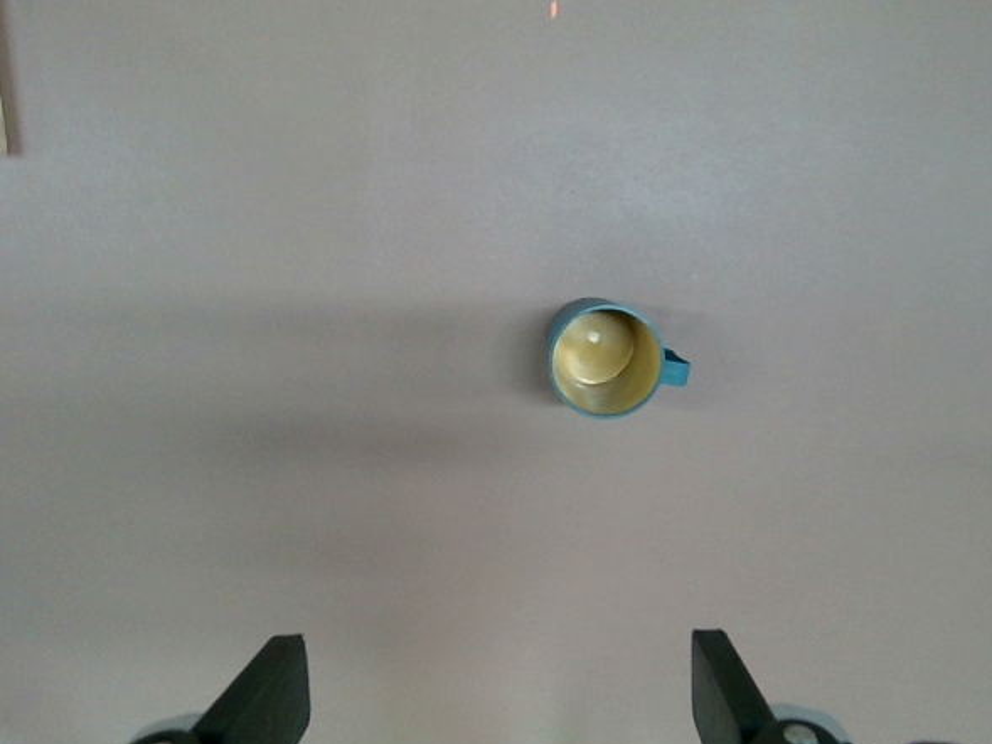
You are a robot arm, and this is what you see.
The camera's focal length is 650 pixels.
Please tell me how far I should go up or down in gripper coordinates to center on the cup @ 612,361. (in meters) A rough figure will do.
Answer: 0.05 up
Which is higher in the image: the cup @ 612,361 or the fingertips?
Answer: the cup @ 612,361
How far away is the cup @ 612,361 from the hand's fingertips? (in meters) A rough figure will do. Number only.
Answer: 0.39
